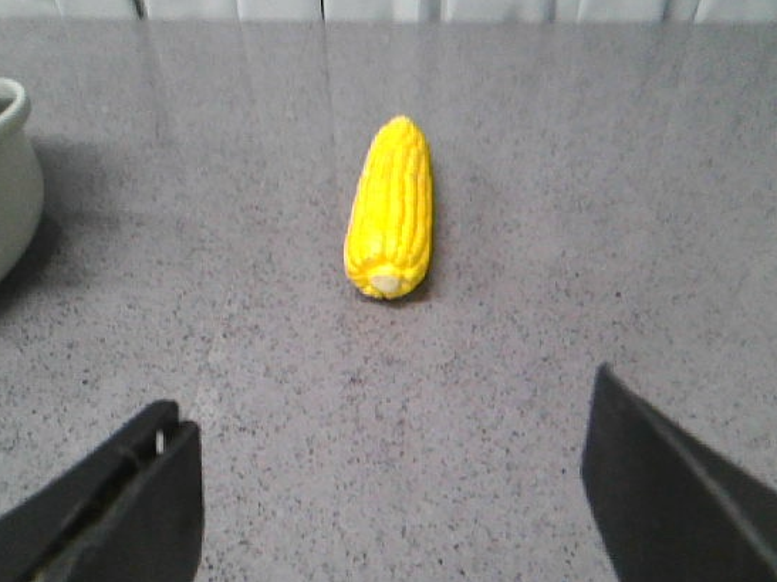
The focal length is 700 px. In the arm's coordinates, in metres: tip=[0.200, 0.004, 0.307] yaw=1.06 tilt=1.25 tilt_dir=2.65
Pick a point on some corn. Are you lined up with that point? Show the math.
Corn: pixel (392, 207)
Going straight down, the gripper lands: below the image
Error right in the image ~ -0.002 m
Error up in the image ~ 0.273 m
Image right, in the arm's axes = (cos(yaw), sin(yaw)) = (cos(1.06), sin(1.06)) = (0.489, 0.872)
Image up, in the arm's axes = (-sin(yaw), cos(yaw)) = (-0.872, 0.489)
Move = error right * image right + error up * image up = -0.002 * (0.489, 0.872) + 0.273 * (-0.872, 0.489) = (-0.239, 0.132) m
Goal = tip + move = (0.200, 0.004) + (-0.239, 0.132) = (-0.039, 0.136) m
Length of the move = sqrt((-0.239)**2 + 0.132**2) = 0.273 m
Lined up (within 0.02 m)? 0.273 >= 0.02, so no
